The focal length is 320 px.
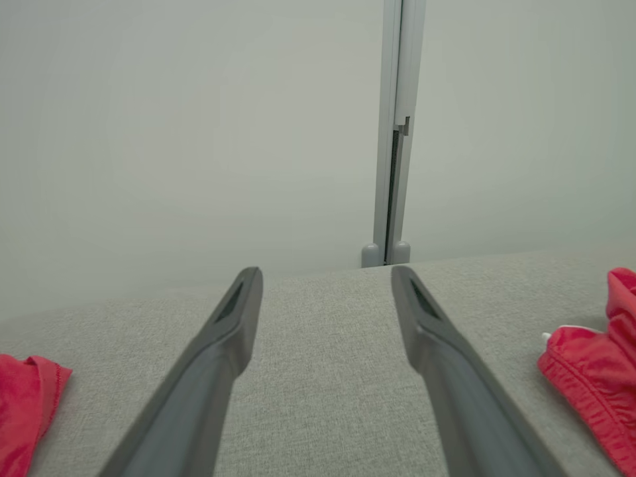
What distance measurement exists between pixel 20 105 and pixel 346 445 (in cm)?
68.5

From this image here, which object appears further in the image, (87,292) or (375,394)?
(87,292)

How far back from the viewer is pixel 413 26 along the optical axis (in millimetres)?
556

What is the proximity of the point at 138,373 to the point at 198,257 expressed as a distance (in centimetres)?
44.7

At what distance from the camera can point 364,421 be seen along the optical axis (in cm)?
20.1

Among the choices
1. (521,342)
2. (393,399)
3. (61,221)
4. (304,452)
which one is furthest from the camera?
(61,221)

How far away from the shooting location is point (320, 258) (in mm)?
724

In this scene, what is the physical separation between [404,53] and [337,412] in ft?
1.933

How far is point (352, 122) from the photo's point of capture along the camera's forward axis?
0.611 m

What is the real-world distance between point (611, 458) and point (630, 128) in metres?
0.825

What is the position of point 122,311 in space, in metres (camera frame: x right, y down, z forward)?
(-0.209, 0.078, 0.352)

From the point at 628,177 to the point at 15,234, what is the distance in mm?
1320

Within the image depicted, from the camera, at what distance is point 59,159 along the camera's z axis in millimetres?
568

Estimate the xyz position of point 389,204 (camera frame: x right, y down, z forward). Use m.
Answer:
(0.156, -0.074, 0.707)

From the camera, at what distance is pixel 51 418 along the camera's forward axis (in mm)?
214

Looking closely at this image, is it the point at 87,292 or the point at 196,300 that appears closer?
the point at 196,300

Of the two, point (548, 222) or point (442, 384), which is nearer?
point (442, 384)

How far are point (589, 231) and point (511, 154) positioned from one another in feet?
1.145

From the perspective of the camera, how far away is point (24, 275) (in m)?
0.648

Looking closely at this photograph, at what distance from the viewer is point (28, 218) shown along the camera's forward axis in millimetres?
601

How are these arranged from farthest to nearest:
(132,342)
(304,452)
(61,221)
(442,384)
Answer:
(61,221), (132,342), (304,452), (442,384)

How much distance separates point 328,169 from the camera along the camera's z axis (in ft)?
2.112

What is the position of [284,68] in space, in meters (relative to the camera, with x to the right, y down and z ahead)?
(-0.056, -0.285, 0.559)
